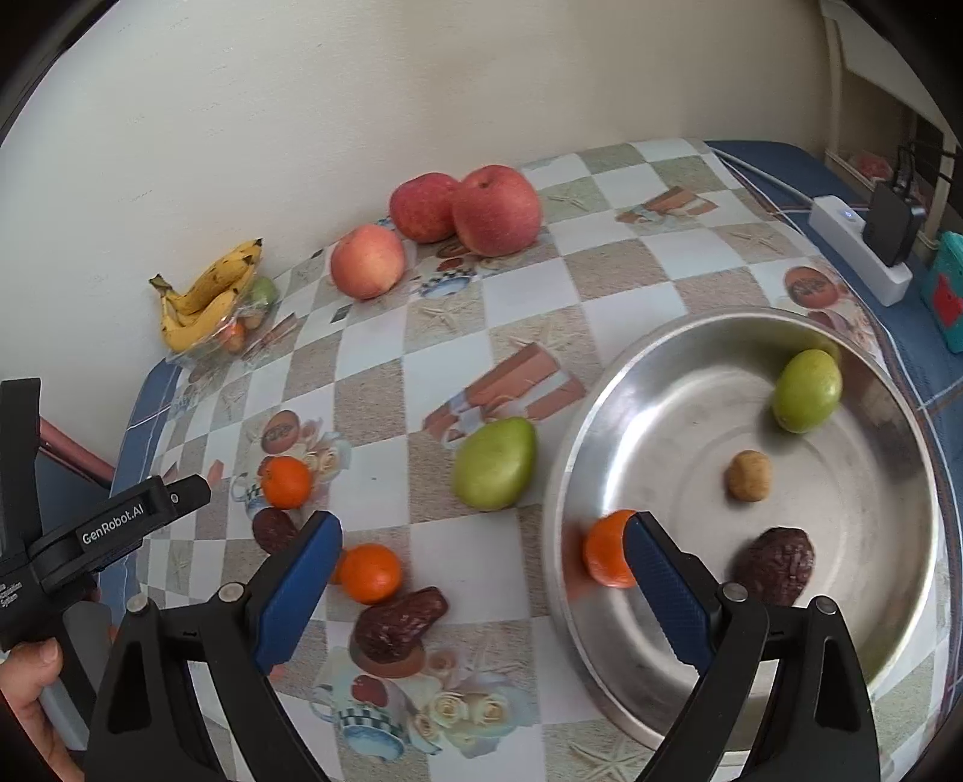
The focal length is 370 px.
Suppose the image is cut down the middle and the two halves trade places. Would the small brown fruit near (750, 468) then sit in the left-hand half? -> yes
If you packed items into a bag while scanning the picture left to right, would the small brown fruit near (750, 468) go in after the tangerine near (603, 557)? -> yes
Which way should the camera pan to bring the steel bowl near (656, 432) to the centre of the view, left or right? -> right
